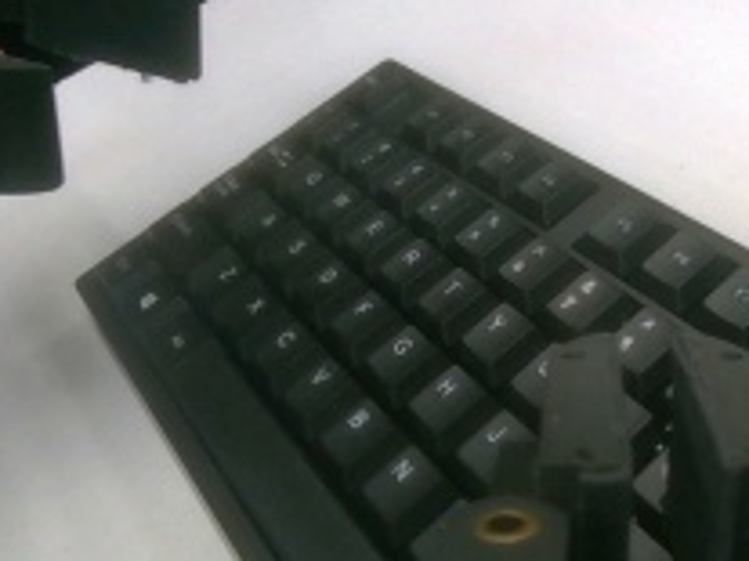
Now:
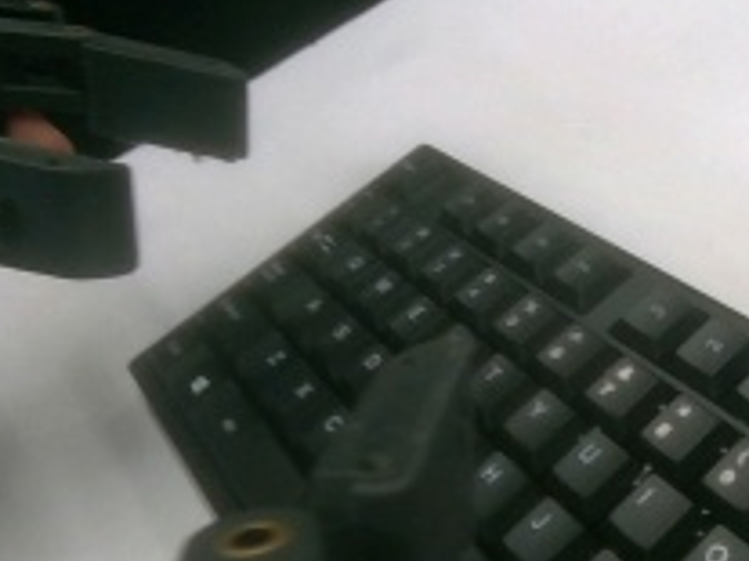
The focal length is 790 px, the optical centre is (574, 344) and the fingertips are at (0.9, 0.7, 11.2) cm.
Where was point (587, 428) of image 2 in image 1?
[547, 342]
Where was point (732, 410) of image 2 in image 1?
[697, 323]
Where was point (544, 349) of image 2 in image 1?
[506, 262]
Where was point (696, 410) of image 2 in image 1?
[660, 324]
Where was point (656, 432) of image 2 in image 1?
[619, 345]
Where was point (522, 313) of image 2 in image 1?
[485, 227]
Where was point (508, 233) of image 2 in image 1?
[472, 147]
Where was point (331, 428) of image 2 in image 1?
[283, 343]
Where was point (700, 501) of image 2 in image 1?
[661, 414]
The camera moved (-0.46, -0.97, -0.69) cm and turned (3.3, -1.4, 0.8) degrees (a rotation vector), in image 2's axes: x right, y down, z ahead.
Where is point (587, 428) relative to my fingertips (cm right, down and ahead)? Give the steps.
Same point in image 1: (547, 342)
Lens distortion: small
With the camera's turn undone = (547, 342) rotated by (-3.3, 1.4, -0.8) degrees = (567, 388)
Parallax in y = 388 - 428 = -40 px
Pixels from centre = 388 - 344 = 44 px
Depth = (focal length · move down - pixels from centre · move ahead) / parallax = (790 · (-0.97) - 44 · (-0.69)) / (-40) = (-766.3 - (-30.36)) / (-40) = -735.94 / (-40) = 18.4 cm
Right of the camera = (x - centre x) · depth / focal length = (587 - 574) · 18.4 / 790 = 0.3 cm
Down from the camera = (y - centre y) · depth / focal length = (428 - 344) · 18.4 / 790 = 2.0 cm
From the fingertips = (right, down, depth) - fingertips = (0.3, 2.0, 18.4) - (0.9, 0.7, 11.2) = (-0.6, 1.3, 7.2) cm
Between the fingers? no
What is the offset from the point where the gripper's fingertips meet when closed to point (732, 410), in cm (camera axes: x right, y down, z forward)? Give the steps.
Same point in image 1: (697, 323)
Lens distortion: small
With the camera's turn undone = (697, 323) rotated by (-3.3, 1.4, -0.8) degrees = (717, 367)
Parallax in y = 367 - 410 = -43 px
Pixels from centre = 367 - 344 = 23 px
Depth = (focal length · move down - pixels from centre · move ahead) / parallax = (790 · (-0.97) - 23 · (-0.69)) / (-43) = (-766.3 - (-15.87)) / (-43) = -750.43 / (-43) = 17.5 cm
Right of the camera = (x - centre x) · depth / focal length = (732 - 574) · 17.5 / 790 = 3.5 cm
Down from the camera = (y - centre y) · depth / focal length = (410 - 344) · 17.5 / 790 = 1.5 cm
From the fingertips = (right, down, depth) - fingertips = (3.5, 1.5, 17.5) - (0.9, 0.7, 11.2) = (2.6, 0.8, 6.3) cm
Between the fingers? no
